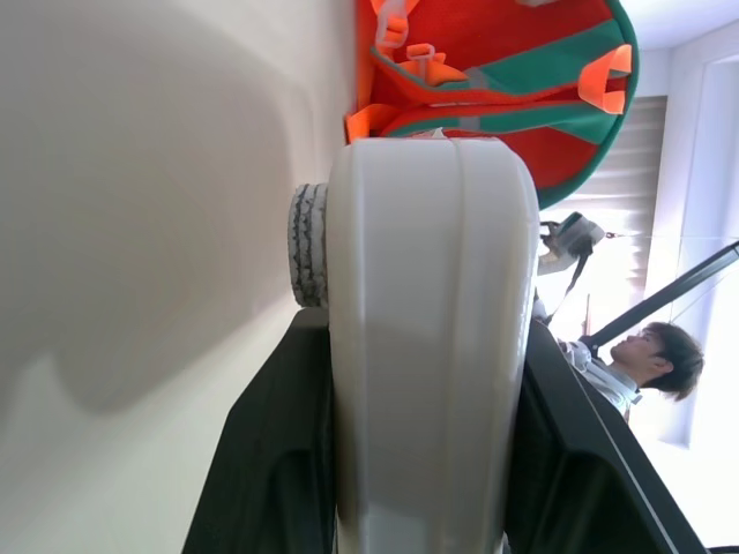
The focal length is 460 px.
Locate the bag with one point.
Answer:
(534, 64)

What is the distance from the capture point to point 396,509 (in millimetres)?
63

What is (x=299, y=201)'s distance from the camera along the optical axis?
0.230 feet

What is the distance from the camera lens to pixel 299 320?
76 millimetres

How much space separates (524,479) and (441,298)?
0.027 meters

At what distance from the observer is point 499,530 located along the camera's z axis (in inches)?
2.57

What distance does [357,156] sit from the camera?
2.42 inches

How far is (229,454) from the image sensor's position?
2.19 inches

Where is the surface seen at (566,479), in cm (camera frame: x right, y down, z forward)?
(2.4, 2.4, 5.4)

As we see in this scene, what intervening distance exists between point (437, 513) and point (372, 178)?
0.154ft

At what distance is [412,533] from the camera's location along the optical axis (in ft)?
0.211

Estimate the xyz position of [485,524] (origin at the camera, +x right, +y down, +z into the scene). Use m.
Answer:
(0.016, 0.035, 0.064)

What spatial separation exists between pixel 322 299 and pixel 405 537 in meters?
0.037

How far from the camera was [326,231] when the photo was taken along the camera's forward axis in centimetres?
6.2
